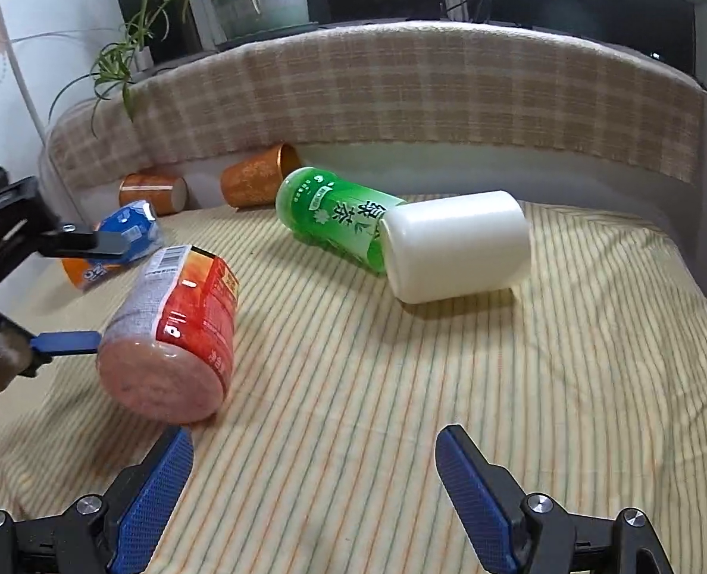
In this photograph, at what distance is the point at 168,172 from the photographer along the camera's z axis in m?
0.46

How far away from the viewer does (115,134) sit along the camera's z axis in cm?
41.5

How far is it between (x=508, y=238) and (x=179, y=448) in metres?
0.22

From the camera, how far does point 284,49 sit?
1.073 ft

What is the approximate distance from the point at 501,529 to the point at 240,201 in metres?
0.41

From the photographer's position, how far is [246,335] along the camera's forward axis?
266mm

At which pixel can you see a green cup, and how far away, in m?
(338, 215), 0.290 m

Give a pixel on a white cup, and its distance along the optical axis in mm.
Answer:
(458, 245), 229 mm

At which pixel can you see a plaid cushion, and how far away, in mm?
[411,91], 337 mm

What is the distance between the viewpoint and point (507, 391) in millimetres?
205

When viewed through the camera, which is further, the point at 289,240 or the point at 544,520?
the point at 289,240

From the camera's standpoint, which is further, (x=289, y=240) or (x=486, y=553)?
(x=289, y=240)

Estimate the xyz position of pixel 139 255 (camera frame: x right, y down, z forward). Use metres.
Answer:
(-0.246, -0.043, 0.373)

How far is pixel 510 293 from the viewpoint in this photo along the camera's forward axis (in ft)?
0.88

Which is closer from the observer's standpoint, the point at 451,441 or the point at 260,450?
the point at 451,441

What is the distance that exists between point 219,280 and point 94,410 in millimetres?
151

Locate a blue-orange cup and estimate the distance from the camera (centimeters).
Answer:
(136, 224), 34.9 centimeters

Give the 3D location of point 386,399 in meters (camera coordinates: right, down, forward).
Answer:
(0.021, 0.067, 0.212)

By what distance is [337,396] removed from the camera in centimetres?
21.7

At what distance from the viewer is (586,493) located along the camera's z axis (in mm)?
146

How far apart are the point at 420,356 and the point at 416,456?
0.230ft
